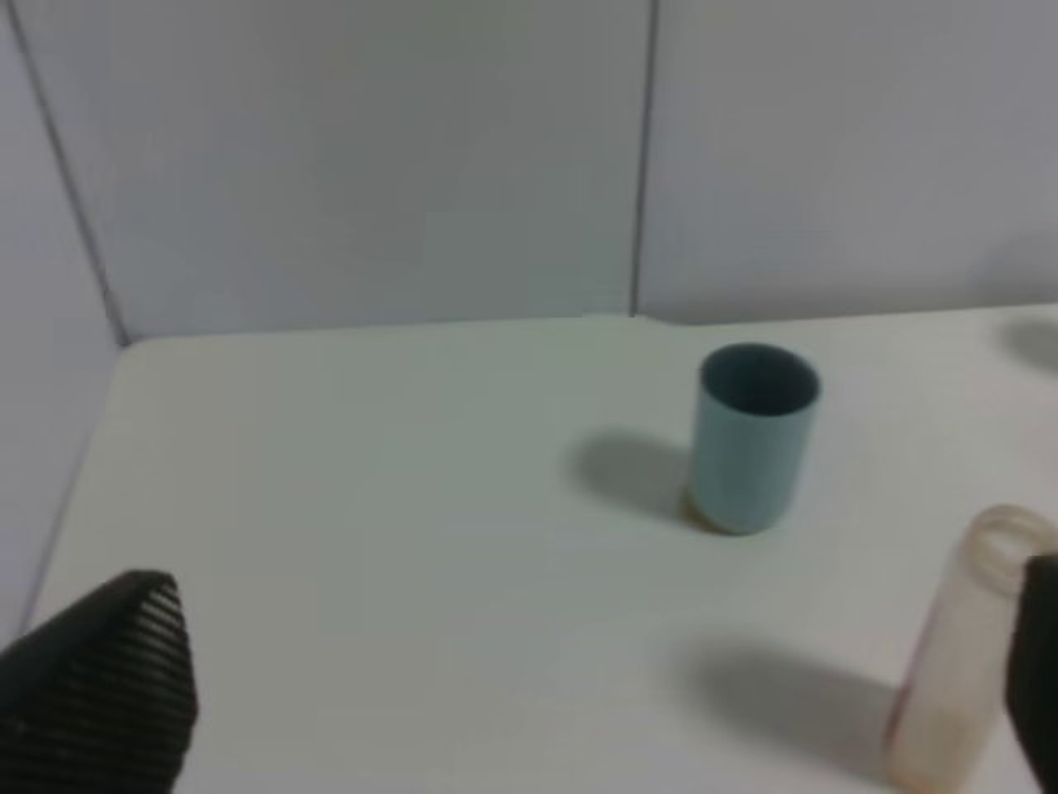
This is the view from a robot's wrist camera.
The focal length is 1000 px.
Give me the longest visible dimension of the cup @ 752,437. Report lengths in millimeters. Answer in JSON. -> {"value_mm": 111}
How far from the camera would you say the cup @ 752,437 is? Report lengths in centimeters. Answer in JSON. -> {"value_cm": 53.5}
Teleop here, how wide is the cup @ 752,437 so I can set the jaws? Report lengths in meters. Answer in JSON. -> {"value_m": 0.060}
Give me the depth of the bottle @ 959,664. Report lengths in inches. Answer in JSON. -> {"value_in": 16.4}
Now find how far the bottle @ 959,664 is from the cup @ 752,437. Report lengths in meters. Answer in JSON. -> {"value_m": 0.158}
